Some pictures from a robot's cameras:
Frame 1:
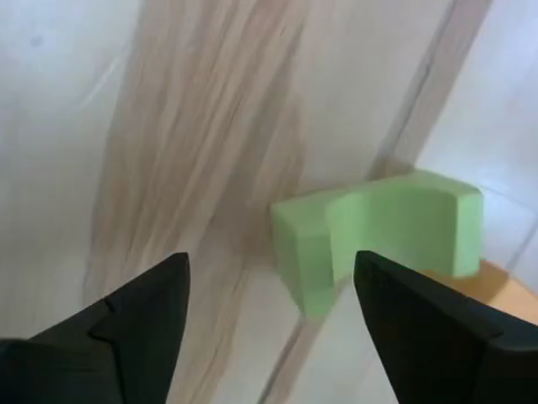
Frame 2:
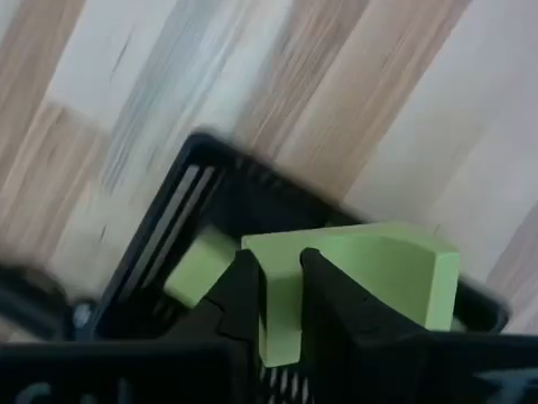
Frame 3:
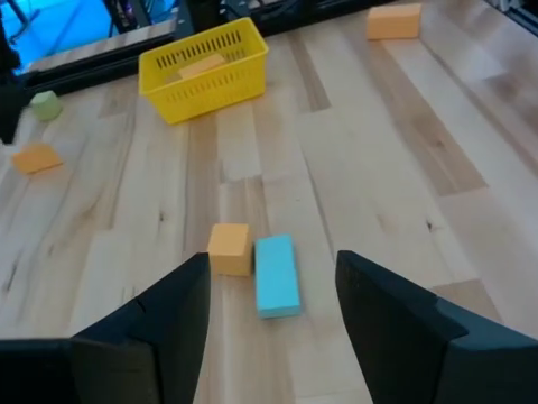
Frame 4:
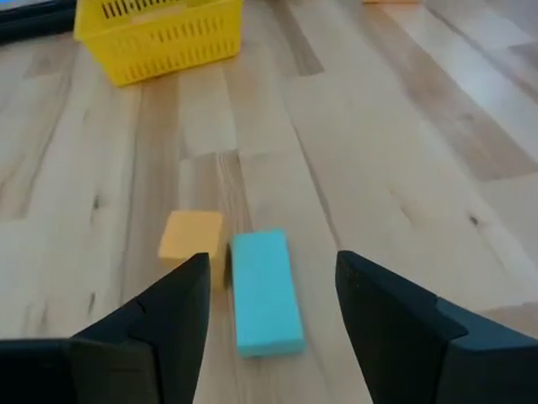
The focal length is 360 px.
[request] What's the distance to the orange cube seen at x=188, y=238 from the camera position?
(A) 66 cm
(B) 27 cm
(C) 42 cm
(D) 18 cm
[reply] D
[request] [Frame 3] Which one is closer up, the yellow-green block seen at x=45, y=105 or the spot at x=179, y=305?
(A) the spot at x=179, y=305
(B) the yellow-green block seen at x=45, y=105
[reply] A
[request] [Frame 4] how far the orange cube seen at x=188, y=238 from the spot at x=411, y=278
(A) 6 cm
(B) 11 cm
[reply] B
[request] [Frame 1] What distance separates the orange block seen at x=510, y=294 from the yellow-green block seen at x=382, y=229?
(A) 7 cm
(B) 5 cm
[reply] B
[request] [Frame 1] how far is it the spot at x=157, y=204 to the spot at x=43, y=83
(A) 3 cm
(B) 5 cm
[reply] B
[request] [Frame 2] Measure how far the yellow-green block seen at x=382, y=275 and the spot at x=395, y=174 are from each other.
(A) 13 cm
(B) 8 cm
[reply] B
